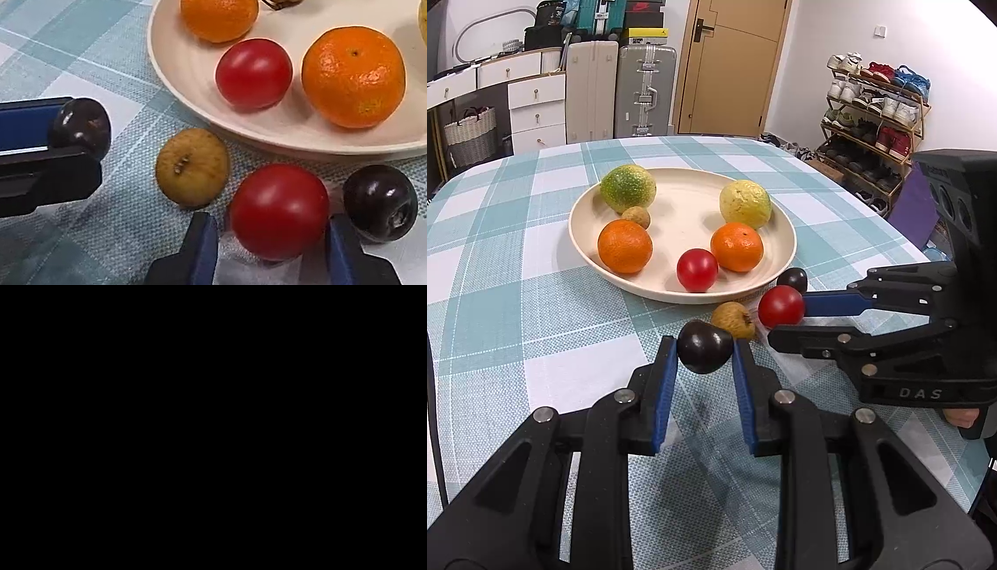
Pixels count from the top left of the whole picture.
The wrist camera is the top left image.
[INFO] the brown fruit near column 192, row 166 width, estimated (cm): 2.8
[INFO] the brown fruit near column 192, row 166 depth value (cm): 14.1
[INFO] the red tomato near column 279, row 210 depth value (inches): 4.7
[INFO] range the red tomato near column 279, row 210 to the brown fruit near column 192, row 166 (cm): 3.9
